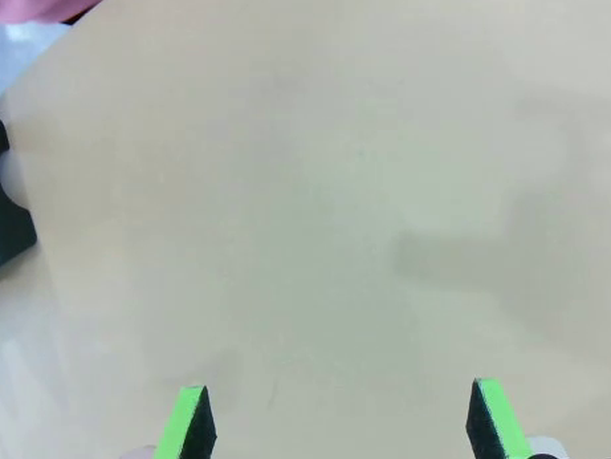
Out of pixel [339, 3] and pixel [72, 86], closest to the camera is pixel [339, 3].
The range from the camera to pixel [263, 200] is 381mm.
The distance from the camera to pixel [215, 288] comes out to 403mm.
The real-world distance between pixel [263, 200] and pixel [72, 86] is approximately 251mm.
The photo places pixel [122, 45] at a depth of 419mm.
